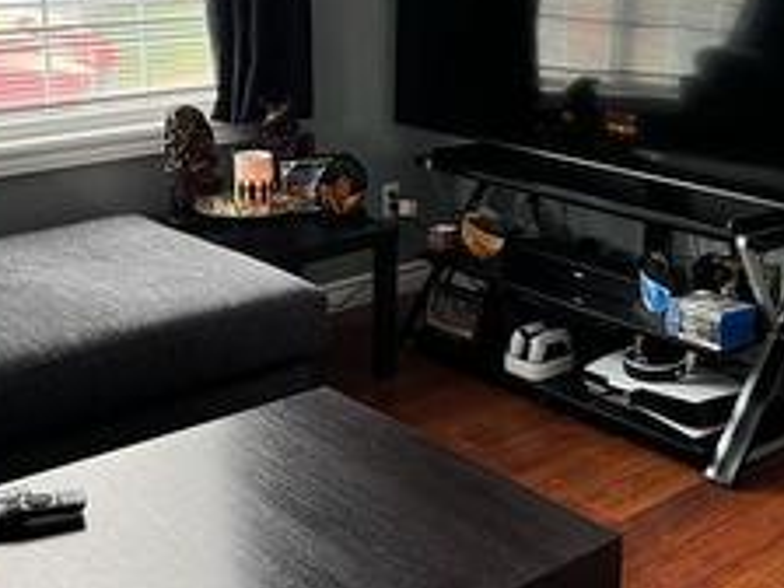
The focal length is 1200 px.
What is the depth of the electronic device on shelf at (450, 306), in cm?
326.4
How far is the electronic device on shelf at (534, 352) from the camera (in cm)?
305.9
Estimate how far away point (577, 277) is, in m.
3.045
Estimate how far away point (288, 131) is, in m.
3.287
